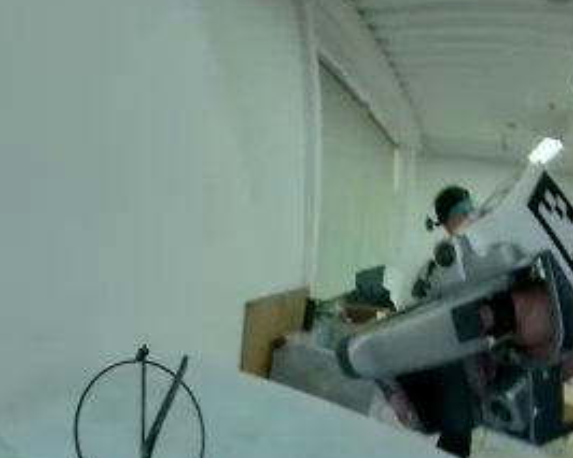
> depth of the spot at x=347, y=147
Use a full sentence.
The depth of the spot at x=347, y=147 is 122.4 inches.
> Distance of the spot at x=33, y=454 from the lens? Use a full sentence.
The range from the camera to the spot at x=33, y=454 is 9.6 inches.
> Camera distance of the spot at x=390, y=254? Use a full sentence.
Looking through the camera, the spot at x=390, y=254 is about 202.4 inches away.
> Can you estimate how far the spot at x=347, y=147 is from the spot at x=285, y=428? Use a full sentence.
The Euclidean distance from the spot at x=285, y=428 to the spot at x=347, y=147 measures 114.0 inches.
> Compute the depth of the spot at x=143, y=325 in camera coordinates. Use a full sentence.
The spot at x=143, y=325 lies at roughly 35.0 inches from the camera.
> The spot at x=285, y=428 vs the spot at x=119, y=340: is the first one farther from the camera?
No
